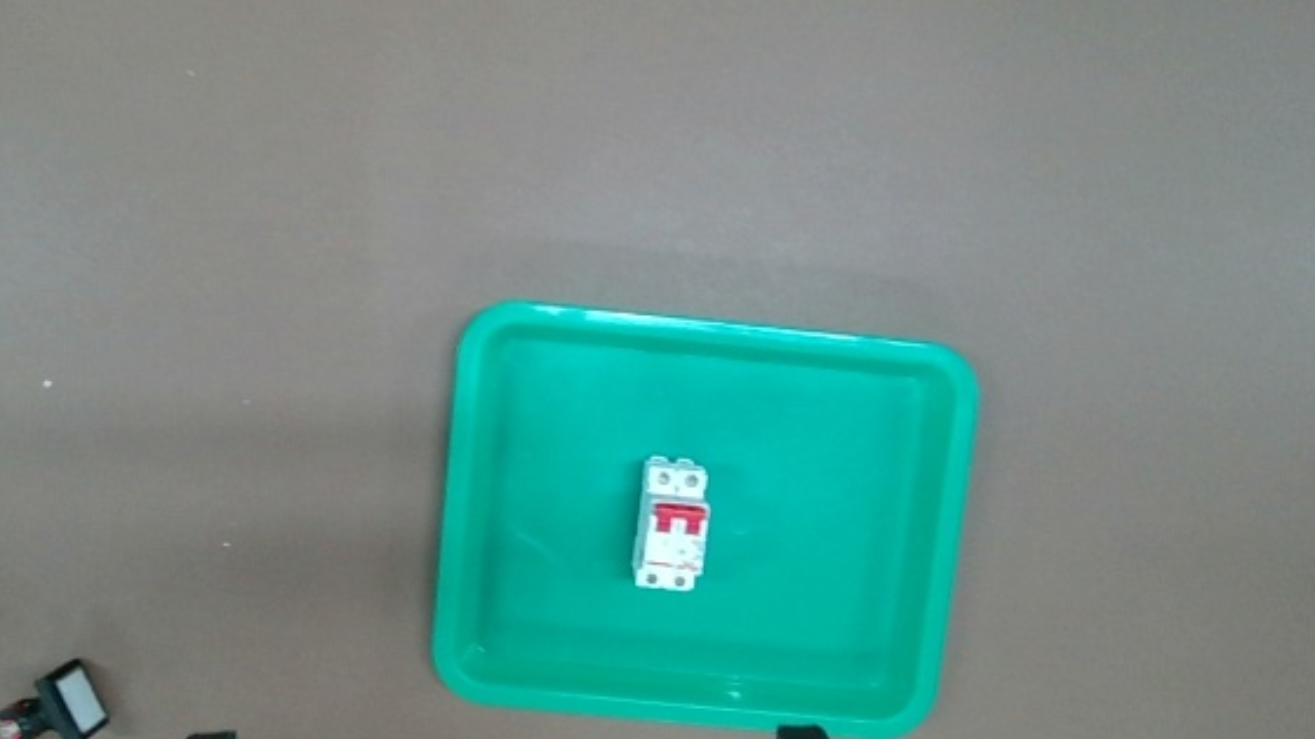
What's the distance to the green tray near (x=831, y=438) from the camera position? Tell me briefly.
60.3 centimeters from the camera.
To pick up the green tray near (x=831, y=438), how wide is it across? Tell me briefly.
That'd be about 32.9 centimeters.
